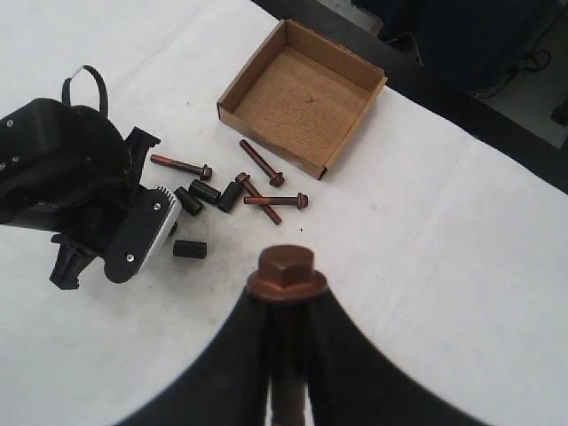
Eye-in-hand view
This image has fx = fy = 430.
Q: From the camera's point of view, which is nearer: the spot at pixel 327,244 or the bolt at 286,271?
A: The bolt at 286,271 is the nearer one.
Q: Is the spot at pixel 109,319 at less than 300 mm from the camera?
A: no
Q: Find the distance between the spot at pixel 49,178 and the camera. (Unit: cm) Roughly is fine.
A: Roughly 27 cm.
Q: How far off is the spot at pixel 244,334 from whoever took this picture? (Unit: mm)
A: Close to 88 mm.
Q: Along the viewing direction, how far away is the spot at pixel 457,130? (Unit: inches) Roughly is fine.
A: Roughly 22 in.
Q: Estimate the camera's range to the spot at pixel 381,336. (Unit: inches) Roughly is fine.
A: Around 19 in.
